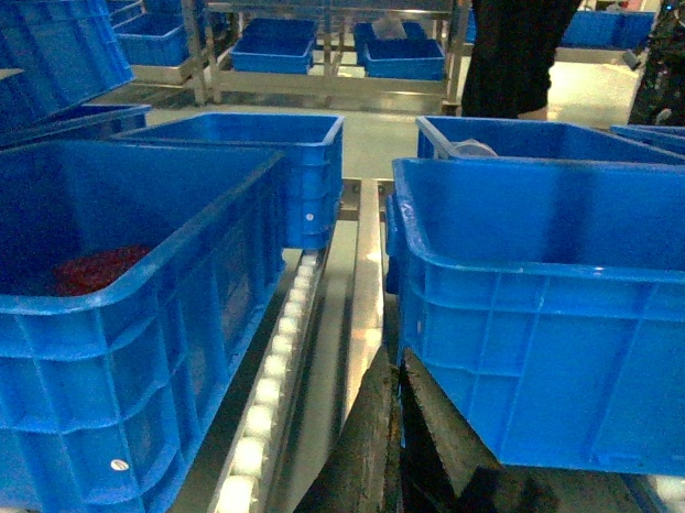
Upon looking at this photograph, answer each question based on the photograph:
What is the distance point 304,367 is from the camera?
0.519 meters

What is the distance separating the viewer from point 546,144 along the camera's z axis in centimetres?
97.7

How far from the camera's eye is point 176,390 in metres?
0.306

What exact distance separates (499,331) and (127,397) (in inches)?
8.72

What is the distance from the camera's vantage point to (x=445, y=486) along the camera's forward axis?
6.6 centimetres

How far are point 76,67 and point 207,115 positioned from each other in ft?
0.815

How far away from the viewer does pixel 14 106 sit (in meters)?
0.698

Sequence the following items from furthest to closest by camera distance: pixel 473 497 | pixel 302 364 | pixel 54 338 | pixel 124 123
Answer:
pixel 124 123
pixel 302 364
pixel 54 338
pixel 473 497

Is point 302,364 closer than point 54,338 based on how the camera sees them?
No

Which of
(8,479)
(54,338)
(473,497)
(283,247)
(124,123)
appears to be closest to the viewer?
(473,497)

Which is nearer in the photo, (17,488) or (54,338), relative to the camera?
(54,338)

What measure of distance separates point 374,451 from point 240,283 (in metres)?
0.386

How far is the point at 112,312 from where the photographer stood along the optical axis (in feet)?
0.741

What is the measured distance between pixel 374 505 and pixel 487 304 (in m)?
0.219

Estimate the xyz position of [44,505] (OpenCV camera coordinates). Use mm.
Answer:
(-177, 149, 266)

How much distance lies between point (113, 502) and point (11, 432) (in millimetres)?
71

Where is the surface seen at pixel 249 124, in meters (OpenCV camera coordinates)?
(-0.203, -0.288, 0.985)

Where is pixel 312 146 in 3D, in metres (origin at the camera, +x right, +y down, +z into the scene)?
(-0.041, -0.152, 0.622)

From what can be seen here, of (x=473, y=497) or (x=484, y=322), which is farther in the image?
(x=484, y=322)

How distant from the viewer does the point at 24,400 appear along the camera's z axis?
237 millimetres

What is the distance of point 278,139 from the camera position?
980 mm

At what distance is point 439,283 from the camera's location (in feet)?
0.863

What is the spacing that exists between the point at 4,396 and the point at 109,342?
0.201 ft
